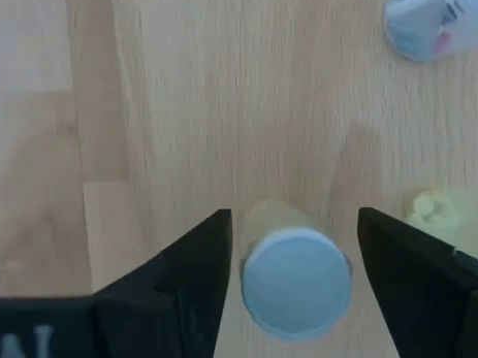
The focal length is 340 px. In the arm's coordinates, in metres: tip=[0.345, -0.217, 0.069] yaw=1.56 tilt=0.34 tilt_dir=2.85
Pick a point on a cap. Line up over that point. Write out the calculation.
Cap: at (297, 270)
Where the gripper would land: (292, 227)
Error right in the image ≈ -0.005 m
Error up in the image ≈ -0.004 m
Image right, in the arm's axes = (cos(yaw), sin(yaw)) = (cos(1.56), sin(1.56)) = (0.011, 1.000)
Image up, in the arm's axes = (-sin(yaw), cos(yaw)) = (-1.000, 0.011)
Move = error right × image right + error up × image up = -0.005 × (0.011, 1.000) + (-0.004) × (-1.000, 0.011) = (0.004, -0.005) m
Goal = tip + move = (0.345, -0.217) + (0.004, -0.005) = (0.349, -0.222) m
Length of the move = √(0.004² + (-0.005)²) = 0.006 m
Lined up already (within 0.02 m)? 0.006 < 0.02, so yes
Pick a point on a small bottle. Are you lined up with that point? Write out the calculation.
Small bottle: at (442, 19)
Where the gripper would land: (292, 227)
Error right in the image ≈ 0.050 m
Error up in the image ≈ 0.070 m
Image right, in the arm's axes = (cos(yaw), sin(yaw)) = (cos(1.56), sin(1.56)) = (0.011, 1.000)
Image up, in the arm's axes = (-sin(yaw), cos(yaw)) = (-1.000, 0.011)
Move = error right × image right + error up × image up = 0.050 × (0.011, 1.000) + 0.070 × (-1.000, 0.011) = (-0.069, 0.051) m
Goal = tip + move = (0.345, -0.217) + (-0.069, 0.051) = (0.276, -0.166) m
Length of the move = √((-0.069)² + 0.051²) = 0.086 m
Lined up (within 0.02 m)? 0.086 ≥ 0.02, so no
